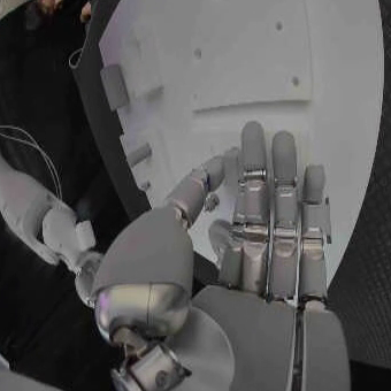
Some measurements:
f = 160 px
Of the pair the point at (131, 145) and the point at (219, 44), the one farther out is the point at (131, 145).
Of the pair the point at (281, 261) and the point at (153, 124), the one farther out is the point at (153, 124).
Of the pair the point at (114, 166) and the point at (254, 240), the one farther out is the point at (114, 166).
